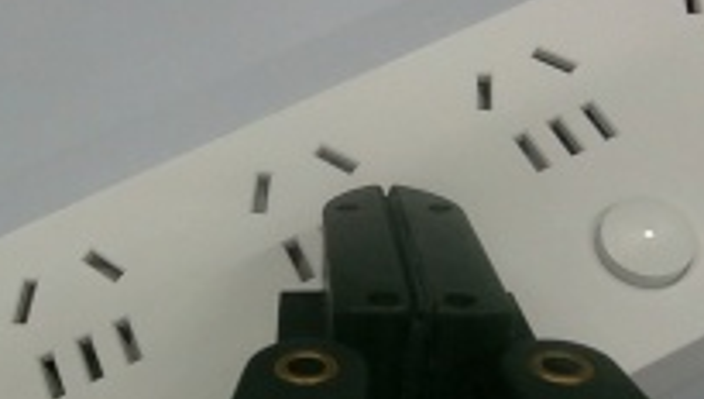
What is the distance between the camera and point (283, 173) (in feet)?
0.433

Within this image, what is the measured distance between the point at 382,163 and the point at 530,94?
29 millimetres

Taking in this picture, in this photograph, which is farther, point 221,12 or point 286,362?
point 221,12

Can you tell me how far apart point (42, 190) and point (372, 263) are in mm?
108

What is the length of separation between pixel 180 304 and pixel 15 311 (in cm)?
2.8

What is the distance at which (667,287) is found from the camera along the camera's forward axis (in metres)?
0.115

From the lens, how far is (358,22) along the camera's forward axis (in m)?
0.188

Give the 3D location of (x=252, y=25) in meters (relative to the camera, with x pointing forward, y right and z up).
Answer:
(0.191, -0.025, 0.043)

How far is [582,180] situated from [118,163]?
103mm

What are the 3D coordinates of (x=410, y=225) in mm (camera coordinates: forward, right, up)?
(100, 8, -4)

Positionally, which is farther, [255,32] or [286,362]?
[255,32]

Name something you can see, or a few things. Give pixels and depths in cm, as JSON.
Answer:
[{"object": "power strip", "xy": [499, 201], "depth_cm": 12.6}]

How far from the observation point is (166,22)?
194 millimetres

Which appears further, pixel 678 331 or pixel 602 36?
pixel 602 36

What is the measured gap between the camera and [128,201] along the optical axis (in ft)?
0.431

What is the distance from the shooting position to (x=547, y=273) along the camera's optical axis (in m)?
0.118

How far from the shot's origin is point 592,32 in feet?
0.466

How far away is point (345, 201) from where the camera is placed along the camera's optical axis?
0.112 metres
